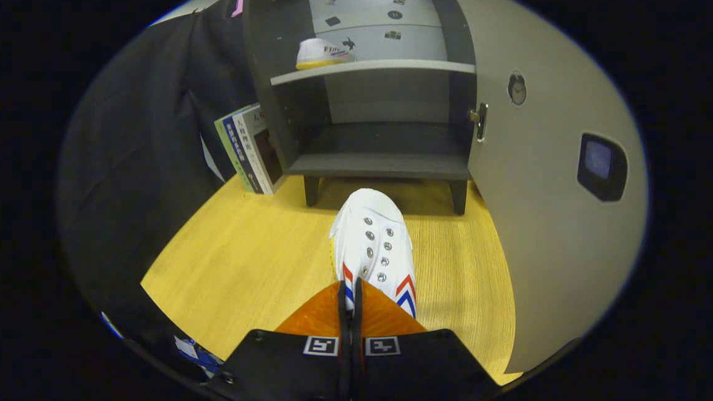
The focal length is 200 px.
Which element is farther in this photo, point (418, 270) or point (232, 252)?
point (232, 252)

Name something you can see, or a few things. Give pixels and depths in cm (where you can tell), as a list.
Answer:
- wooden floor (243, 263): 32.5 cm
- white canvas shoe (371, 244)

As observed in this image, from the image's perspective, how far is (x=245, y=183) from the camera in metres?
0.49

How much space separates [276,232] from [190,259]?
0.25 metres

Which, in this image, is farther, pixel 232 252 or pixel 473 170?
pixel 232 252

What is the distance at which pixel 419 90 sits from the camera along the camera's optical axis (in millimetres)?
438

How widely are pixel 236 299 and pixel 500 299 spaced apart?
1.387ft

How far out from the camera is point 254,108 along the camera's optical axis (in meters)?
0.39

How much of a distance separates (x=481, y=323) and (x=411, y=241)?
195 millimetres

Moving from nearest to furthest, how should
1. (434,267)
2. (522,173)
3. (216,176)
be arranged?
(522,173), (434,267), (216,176)

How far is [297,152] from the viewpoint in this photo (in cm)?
37.7

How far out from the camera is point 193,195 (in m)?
0.71

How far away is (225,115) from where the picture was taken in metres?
0.64

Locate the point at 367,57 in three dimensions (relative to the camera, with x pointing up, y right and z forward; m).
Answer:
(0.432, 0.030, 0.405)

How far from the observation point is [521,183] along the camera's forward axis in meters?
0.14

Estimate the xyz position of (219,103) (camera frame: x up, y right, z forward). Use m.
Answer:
(0.466, -0.566, 0.604)

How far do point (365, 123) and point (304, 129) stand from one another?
0.641ft

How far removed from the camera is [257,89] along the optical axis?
25.1 cm
